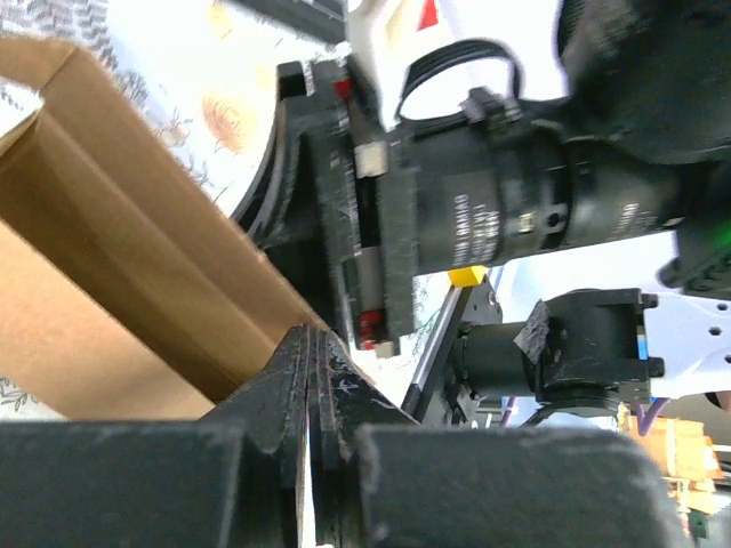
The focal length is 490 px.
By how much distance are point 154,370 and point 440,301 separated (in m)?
0.351

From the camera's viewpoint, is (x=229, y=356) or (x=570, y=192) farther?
(x=570, y=192)

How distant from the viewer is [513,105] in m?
0.173

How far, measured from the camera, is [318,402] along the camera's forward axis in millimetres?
88

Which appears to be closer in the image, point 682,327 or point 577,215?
point 577,215

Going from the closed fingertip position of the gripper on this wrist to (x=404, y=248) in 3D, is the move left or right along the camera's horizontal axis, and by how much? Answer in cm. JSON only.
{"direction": "right", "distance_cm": 2.8}

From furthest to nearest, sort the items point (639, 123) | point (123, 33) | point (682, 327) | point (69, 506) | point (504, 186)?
point (682, 327)
point (123, 33)
point (504, 186)
point (639, 123)
point (69, 506)

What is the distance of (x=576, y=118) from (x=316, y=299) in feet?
0.344

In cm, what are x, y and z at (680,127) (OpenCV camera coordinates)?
(8.5, -4.0, 14.0)

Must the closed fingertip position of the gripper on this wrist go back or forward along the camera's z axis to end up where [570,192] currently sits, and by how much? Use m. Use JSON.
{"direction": "forward", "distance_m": 0.023}

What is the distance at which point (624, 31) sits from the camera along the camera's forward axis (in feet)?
0.425

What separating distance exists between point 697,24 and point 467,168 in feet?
0.218

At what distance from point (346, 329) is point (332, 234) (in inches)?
1.49

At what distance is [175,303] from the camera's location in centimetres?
13.9

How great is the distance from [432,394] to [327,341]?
28.1 centimetres

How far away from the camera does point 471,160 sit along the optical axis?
0.165 m

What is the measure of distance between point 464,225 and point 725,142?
74 mm

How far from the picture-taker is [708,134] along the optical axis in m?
0.141

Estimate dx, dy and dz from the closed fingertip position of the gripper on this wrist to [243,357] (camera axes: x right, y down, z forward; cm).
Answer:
(-2.3, 0.6, 0.2)

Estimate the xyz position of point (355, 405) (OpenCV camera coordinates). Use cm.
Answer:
(-0.2, 2.3, 8.6)

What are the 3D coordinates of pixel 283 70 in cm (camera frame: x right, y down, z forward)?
(-2.9, -7.2, 17.1)

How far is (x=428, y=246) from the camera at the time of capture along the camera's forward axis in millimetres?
169

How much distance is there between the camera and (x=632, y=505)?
3.2 centimetres

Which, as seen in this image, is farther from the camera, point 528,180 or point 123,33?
point 123,33

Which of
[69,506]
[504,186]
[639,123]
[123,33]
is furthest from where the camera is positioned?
[123,33]

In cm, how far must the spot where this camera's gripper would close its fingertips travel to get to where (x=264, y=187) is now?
6.4

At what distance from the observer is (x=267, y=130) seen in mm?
297
